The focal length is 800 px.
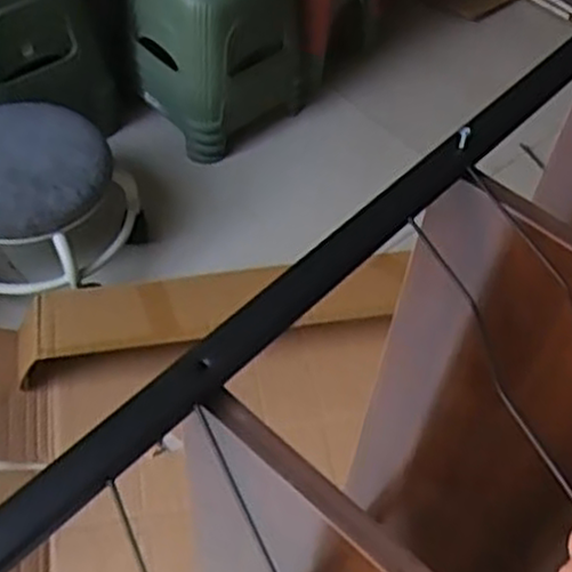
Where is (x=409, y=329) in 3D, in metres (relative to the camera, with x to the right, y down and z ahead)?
(0.168, 0.059, 1.095)

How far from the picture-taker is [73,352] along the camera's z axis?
123.4 centimetres

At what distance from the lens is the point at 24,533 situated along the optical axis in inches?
13.50

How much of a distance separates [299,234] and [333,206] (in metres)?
0.119

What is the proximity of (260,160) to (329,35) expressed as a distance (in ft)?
1.063

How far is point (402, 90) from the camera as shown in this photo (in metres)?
1.850

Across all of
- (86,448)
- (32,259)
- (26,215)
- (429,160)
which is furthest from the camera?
(32,259)

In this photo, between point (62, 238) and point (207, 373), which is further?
point (62, 238)

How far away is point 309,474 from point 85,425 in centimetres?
97.1

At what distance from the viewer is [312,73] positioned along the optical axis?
176.3 cm

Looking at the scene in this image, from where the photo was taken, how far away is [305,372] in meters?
1.359

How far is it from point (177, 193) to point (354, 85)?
0.526 metres

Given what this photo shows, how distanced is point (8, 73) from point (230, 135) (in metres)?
0.448

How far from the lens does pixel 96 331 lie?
1.238 metres

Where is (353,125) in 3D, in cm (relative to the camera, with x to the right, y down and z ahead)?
(15.4, -36.7, 180.9)

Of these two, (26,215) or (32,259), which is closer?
(26,215)

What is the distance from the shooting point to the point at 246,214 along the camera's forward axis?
1.635 metres

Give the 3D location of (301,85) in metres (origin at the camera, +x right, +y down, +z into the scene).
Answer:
(0.035, -0.443, 1.749)

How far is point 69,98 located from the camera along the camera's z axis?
1.512 metres

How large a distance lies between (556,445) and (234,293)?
2.633ft

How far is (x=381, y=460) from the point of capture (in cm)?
118.8

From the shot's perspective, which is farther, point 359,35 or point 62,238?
point 359,35

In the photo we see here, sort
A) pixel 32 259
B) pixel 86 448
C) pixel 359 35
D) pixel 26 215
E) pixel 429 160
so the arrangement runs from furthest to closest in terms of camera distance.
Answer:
pixel 359 35 → pixel 32 259 → pixel 26 215 → pixel 429 160 → pixel 86 448
